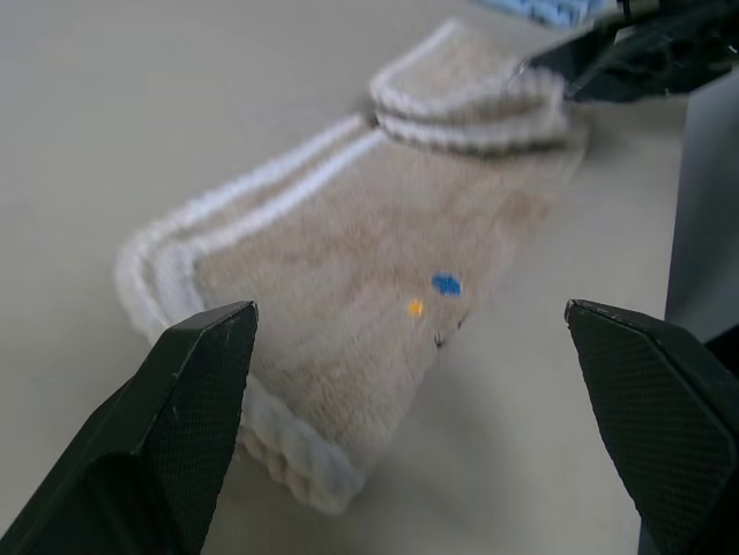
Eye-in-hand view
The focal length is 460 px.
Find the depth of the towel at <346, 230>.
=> 19.0 cm.
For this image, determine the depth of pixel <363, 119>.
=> 26.0 cm.
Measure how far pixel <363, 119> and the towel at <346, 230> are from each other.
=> 10.0 cm.
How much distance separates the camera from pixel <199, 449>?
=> 6.9 cm.
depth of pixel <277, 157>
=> 22.9 cm.
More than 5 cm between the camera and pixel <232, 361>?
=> Yep.
